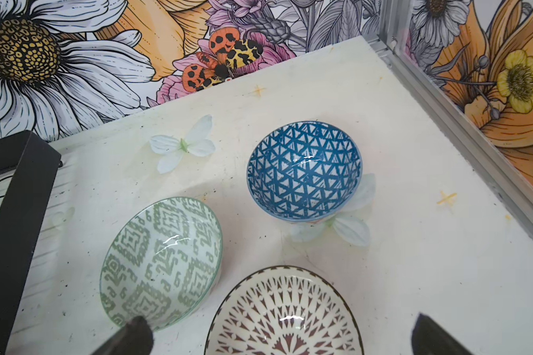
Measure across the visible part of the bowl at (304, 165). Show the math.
True size: about 10.7 cm
Opposite edges: (304, 121), (304, 221)
Apparent size = 221 - 121 = 100 px
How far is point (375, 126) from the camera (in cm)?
36.1
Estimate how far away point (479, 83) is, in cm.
36.0
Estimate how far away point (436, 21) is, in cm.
40.2
